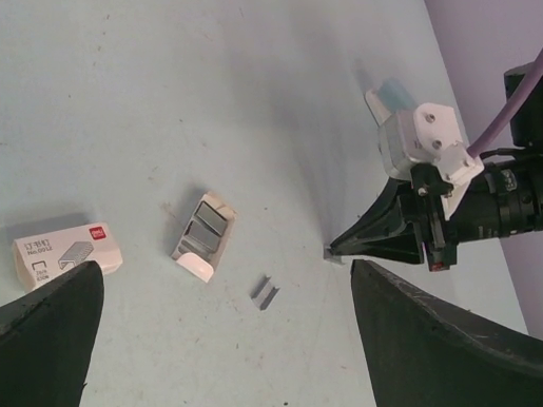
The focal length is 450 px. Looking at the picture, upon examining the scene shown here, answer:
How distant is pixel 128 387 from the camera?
0.872 feet

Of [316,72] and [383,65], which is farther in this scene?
[383,65]

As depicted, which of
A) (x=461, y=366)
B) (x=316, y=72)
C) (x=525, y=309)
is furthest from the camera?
(x=525, y=309)

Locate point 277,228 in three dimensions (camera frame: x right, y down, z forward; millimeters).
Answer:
(5, 22, 398)

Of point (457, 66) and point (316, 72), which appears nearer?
point (316, 72)

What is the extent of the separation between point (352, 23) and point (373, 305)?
55.1 centimetres

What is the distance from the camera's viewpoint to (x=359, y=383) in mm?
415

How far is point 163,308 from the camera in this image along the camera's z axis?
0.30 meters

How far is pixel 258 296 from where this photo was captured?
361mm

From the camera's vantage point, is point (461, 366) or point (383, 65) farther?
point (383, 65)

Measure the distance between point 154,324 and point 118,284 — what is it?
3.6cm

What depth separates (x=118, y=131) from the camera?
31.4cm

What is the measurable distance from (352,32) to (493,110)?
0.33 m

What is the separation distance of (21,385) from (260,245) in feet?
0.97

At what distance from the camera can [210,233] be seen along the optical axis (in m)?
0.34

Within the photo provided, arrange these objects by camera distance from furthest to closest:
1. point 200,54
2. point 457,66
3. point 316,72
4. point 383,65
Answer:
1. point 457,66
2. point 383,65
3. point 316,72
4. point 200,54

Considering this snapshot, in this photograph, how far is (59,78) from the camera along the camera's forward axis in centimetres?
29.3

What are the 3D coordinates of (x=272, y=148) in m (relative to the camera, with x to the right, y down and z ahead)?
(0.000, -0.051, 0.425)

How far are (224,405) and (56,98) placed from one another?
0.778 ft

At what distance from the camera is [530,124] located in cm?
32.4

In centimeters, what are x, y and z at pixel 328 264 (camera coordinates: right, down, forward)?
(5.3, 5.7, 43.3)

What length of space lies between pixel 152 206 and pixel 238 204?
82mm

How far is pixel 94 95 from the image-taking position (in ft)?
1.01
